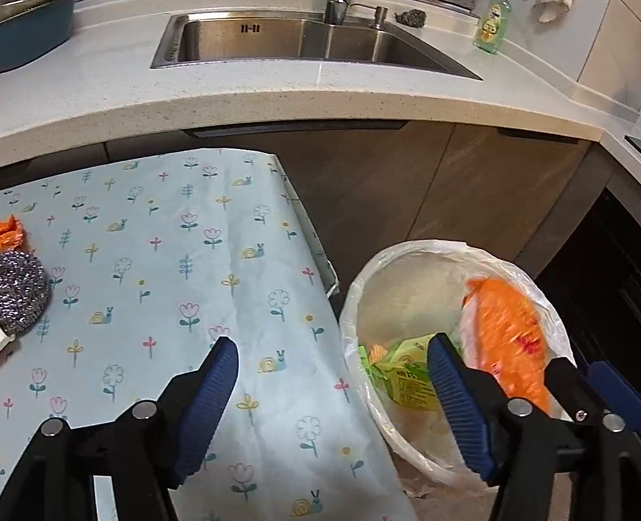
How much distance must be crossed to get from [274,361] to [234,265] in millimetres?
88

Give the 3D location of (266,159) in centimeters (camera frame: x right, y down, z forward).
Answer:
(-6.1, -11.3, 37.8)

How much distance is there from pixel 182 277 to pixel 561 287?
3.326 feet

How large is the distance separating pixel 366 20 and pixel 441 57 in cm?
27.6

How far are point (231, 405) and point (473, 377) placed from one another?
160 mm

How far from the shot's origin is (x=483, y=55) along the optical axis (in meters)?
0.73

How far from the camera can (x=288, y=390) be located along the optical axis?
0.21 meters

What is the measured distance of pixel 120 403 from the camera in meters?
0.19

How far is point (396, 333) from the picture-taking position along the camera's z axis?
43.0 cm

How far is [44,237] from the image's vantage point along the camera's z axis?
0.26m

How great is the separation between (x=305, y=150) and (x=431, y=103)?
7.44 inches

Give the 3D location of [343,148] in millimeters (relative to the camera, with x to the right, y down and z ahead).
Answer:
(31, -157, 470)

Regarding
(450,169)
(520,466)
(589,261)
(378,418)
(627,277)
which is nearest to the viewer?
(520,466)

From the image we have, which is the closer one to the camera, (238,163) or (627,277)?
(238,163)

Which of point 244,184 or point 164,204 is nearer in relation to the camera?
point 164,204

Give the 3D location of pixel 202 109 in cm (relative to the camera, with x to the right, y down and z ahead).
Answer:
(-13.2, -16.6, 34.4)

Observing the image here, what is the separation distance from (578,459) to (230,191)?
336 mm

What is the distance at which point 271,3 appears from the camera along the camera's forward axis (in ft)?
2.30

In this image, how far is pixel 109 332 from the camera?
0.22 metres

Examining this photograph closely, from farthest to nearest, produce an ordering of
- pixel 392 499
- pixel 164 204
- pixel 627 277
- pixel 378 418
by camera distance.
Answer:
pixel 627 277, pixel 164 204, pixel 378 418, pixel 392 499

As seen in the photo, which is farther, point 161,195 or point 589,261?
point 589,261

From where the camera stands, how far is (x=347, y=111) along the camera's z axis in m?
0.41

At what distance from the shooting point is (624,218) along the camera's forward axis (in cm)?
60.9
